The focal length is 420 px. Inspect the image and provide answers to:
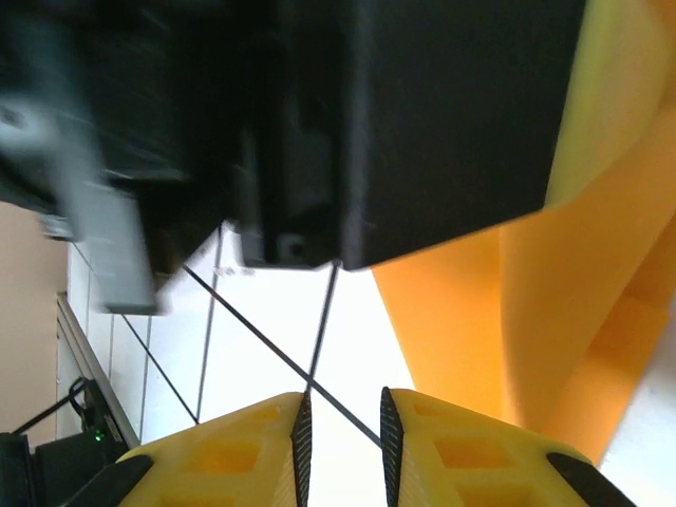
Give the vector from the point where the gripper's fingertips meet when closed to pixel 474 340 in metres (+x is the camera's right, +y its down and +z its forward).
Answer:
(0.042, -0.008, 0.041)

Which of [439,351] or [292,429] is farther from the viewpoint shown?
[439,351]

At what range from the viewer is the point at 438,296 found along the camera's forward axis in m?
0.143

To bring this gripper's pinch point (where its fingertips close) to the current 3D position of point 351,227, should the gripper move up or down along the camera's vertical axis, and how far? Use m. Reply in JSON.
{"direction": "up", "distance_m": 0.040}

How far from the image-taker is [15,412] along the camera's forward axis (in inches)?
25.99

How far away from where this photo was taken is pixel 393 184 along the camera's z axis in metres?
0.067

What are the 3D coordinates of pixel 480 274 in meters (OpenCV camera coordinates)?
(0.045, 0.005, 0.131)

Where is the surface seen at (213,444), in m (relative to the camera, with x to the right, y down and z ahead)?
(-0.021, 0.032, 0.070)

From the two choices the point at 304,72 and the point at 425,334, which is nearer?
the point at 304,72

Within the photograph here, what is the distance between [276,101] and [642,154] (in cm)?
8.7

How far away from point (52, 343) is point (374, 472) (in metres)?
0.684

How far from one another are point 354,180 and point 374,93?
0.014m

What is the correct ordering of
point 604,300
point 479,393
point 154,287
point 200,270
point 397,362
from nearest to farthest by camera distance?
point 154,287, point 604,300, point 479,393, point 397,362, point 200,270

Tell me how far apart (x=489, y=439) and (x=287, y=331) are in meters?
0.147

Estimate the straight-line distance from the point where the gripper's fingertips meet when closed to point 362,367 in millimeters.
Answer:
79

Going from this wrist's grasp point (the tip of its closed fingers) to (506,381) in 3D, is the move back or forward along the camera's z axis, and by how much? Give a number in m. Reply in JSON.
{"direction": "forward", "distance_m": 0.033}

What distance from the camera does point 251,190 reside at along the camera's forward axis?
0.245 ft

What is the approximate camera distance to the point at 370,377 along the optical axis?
0.551 ft

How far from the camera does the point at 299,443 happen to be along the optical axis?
3.14 inches

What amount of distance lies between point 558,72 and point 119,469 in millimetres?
87

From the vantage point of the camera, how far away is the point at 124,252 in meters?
0.061

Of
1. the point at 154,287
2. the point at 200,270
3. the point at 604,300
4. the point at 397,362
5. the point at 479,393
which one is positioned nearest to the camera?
the point at 154,287

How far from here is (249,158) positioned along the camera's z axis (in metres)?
0.072

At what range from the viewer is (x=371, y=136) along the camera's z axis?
0.064 m

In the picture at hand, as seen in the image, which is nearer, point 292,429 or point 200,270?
point 292,429

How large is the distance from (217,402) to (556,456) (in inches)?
9.58

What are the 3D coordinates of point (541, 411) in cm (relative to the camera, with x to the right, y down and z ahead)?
(5.8, 4.4, 11.8)
